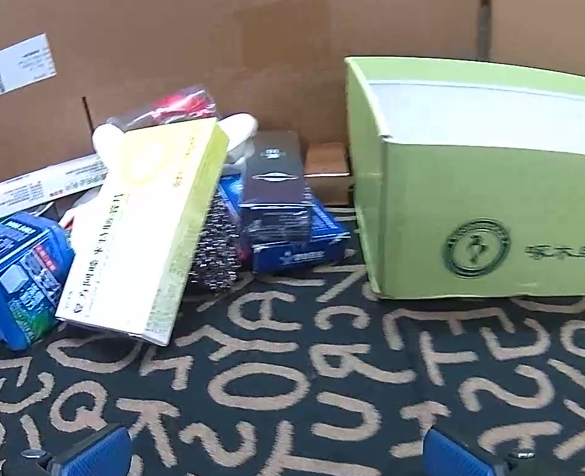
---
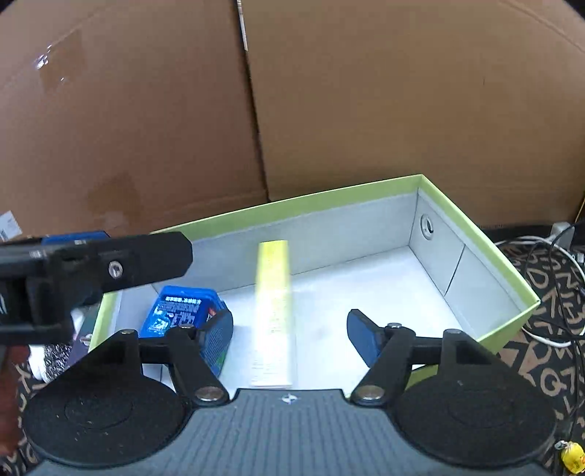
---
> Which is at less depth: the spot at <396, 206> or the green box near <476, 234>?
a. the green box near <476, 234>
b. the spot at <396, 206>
a
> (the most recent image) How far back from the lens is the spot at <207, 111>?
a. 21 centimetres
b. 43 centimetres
a
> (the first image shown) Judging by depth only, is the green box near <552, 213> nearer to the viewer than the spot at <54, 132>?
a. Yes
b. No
a
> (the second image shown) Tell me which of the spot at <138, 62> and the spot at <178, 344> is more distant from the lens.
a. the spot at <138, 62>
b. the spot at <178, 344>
a
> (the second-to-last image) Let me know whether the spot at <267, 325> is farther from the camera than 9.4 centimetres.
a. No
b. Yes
b
